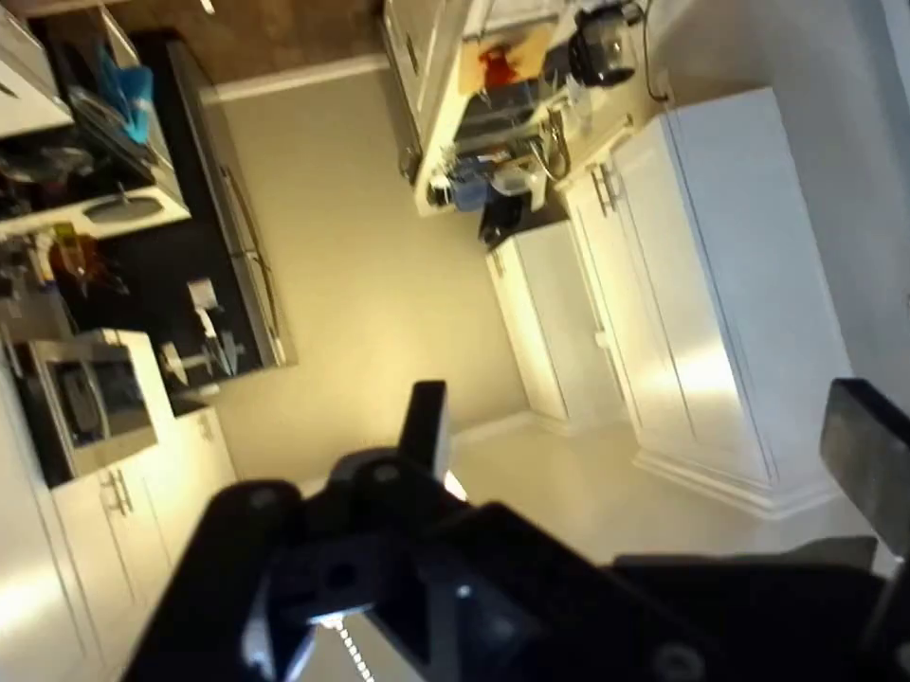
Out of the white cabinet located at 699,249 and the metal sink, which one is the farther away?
the metal sink
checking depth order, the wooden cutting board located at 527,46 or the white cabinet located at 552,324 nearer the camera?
the wooden cutting board
